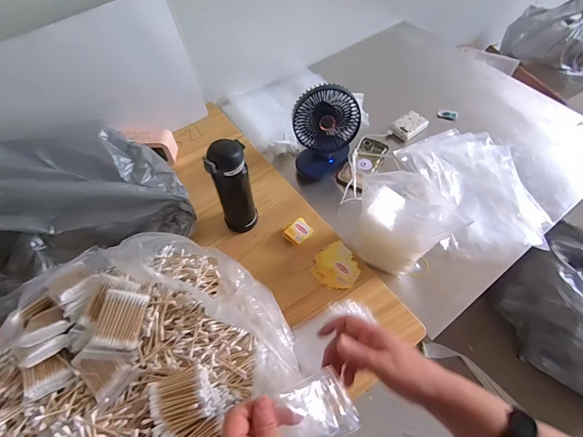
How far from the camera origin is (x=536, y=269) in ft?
3.250

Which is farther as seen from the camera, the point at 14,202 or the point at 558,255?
the point at 558,255

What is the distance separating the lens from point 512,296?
43.20 inches

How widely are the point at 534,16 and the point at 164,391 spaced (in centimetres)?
200.9

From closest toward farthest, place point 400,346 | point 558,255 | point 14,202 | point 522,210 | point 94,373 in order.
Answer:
point 400,346 < point 94,373 < point 14,202 < point 522,210 < point 558,255

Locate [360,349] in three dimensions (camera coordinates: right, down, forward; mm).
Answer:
(74, 142, 361)

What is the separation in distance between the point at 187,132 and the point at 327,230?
0.446 metres

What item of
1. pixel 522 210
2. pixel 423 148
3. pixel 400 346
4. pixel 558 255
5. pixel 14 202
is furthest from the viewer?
pixel 558 255

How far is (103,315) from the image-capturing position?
1.489 feet

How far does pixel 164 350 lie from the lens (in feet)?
1.530

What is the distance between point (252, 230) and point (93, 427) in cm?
40.1

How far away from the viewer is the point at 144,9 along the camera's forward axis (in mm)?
653

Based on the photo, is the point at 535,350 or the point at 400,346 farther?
the point at 535,350

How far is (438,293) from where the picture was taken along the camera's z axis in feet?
2.358

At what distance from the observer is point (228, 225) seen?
695mm

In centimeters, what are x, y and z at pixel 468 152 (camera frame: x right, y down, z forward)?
(44.6, -16.7, 84.3)

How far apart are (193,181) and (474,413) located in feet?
2.242

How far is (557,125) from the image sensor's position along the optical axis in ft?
3.286

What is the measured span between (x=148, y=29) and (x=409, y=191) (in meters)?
0.601

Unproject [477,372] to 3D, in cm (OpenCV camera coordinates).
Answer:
(56.3, 46.5, 101.5)

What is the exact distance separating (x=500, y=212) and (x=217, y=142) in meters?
0.642

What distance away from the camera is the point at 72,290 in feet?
1.557

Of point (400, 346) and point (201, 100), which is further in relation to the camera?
point (201, 100)
